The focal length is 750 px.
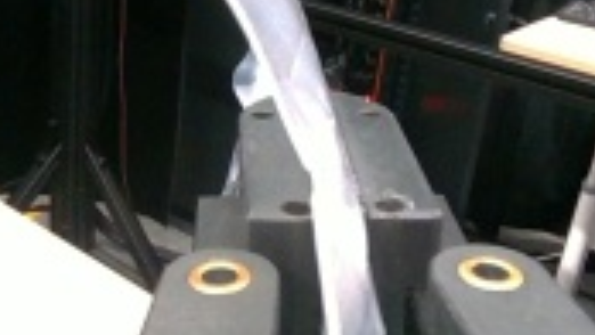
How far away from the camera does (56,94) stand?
1577mm

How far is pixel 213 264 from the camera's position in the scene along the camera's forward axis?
7.2 centimetres

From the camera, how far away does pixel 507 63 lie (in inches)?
40.27

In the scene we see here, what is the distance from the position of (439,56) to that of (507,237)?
114.9cm

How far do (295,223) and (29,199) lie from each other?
5.358ft

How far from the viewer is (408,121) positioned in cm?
207.5

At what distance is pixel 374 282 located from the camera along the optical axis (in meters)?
0.084

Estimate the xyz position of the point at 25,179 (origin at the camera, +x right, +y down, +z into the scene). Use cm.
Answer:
(-60.1, 2.7, 161.3)

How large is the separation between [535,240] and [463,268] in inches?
83.47

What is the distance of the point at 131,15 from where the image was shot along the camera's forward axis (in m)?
1.506

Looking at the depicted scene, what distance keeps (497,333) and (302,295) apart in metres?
0.023

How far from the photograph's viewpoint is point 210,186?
1776mm

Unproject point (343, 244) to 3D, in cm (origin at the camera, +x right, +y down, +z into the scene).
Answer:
(0.5, 0.8, 8.0)

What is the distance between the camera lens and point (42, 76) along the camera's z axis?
5.236 feet

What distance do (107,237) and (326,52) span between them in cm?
72.4

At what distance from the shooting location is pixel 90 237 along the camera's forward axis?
1748 mm

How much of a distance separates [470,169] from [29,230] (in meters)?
1.220

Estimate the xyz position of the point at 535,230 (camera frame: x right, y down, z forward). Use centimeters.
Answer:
(66.1, 17.3, 215.1)
